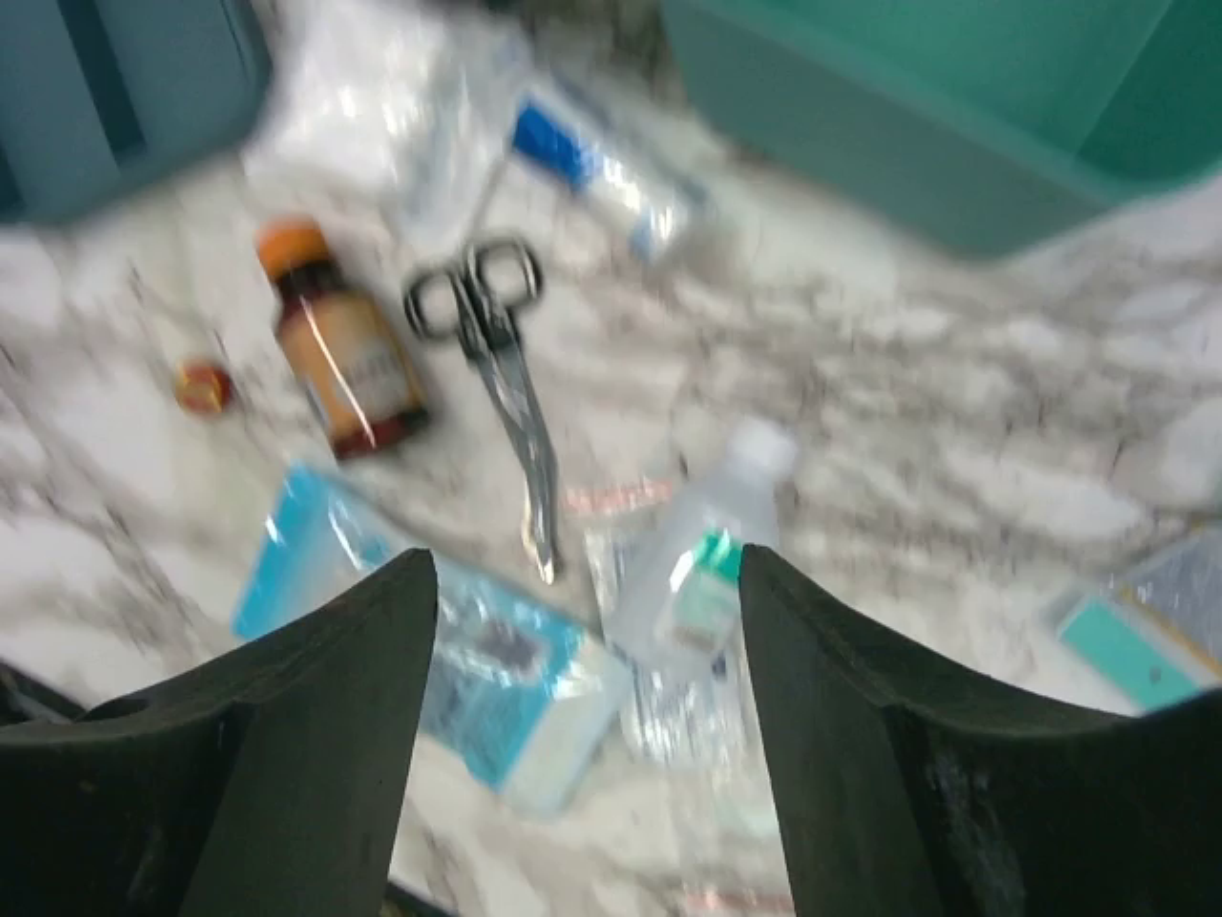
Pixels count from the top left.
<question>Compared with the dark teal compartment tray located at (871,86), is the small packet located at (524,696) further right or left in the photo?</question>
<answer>left</answer>
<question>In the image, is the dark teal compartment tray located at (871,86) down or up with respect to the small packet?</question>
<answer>up</answer>
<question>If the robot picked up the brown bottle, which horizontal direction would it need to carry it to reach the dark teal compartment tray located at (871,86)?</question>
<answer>right</answer>
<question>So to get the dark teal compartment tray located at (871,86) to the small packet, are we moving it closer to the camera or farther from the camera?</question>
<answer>farther</answer>
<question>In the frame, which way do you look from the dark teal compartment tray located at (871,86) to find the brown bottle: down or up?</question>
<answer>down</answer>
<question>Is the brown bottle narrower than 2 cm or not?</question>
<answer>No</answer>
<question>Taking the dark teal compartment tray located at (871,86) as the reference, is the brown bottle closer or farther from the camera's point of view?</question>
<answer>farther</answer>
